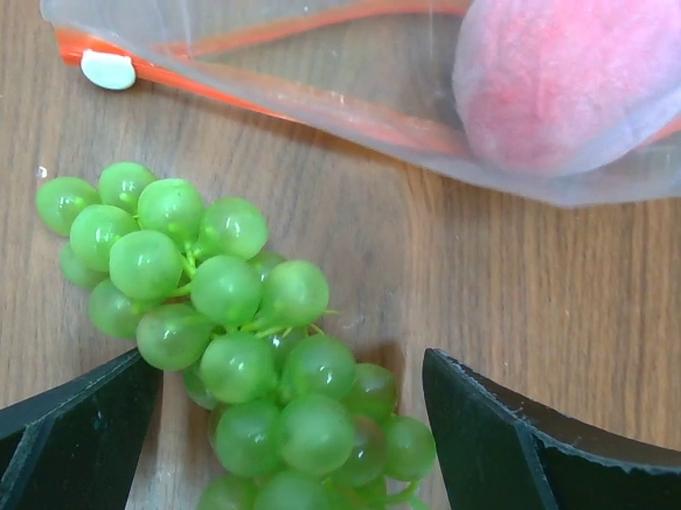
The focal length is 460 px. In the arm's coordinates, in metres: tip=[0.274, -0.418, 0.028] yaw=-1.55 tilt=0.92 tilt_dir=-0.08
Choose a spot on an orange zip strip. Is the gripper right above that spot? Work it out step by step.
Orange zip strip: pixel (200, 88)
Where the gripper would land: (289, 358)
Error right in the picture ≈ -0.031 m
Error up in the picture ≈ 0.094 m
Picture right, in the arm's axes = (cos(yaw), sin(yaw)) = (cos(-1.55), sin(-1.55)) = (0.021, -1.000)
Picture up, in the arm's axes = (-sin(yaw), cos(yaw)) = (1.000, 0.021)
Move = error right × picture right + error up × picture up = -0.031 × (0.021, -1.000) + 0.094 × (1.000, 0.021) = (0.093, 0.033) m
New position = tip + move = (0.274, -0.418) + (0.093, 0.033) = (0.367, -0.385) m
Distance to move = √(0.093² + 0.033²) = 0.099 m
Lined up (within 0.02 m)? 0.099 ≥ 0.02, so no
